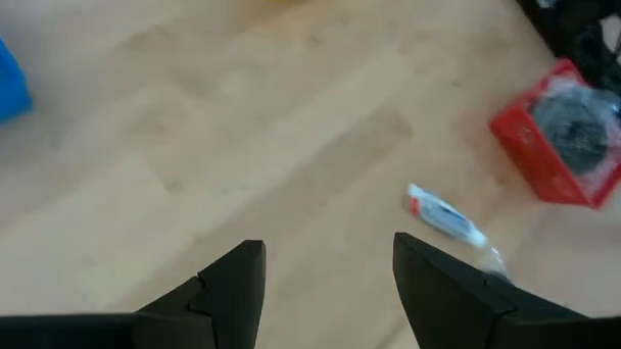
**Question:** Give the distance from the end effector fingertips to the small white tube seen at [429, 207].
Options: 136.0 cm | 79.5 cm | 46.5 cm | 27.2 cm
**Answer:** 27.2 cm

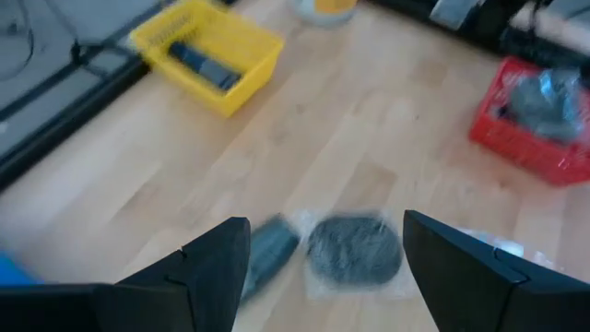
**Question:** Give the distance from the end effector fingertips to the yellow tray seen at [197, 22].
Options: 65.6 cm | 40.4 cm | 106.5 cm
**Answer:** 40.4 cm

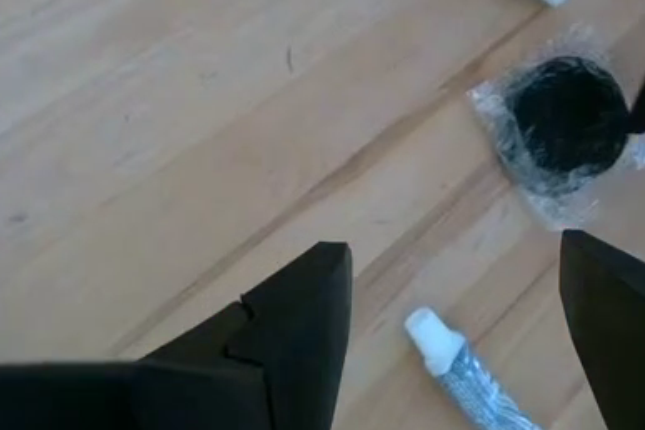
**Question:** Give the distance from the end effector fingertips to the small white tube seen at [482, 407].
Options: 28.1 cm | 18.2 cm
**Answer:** 18.2 cm

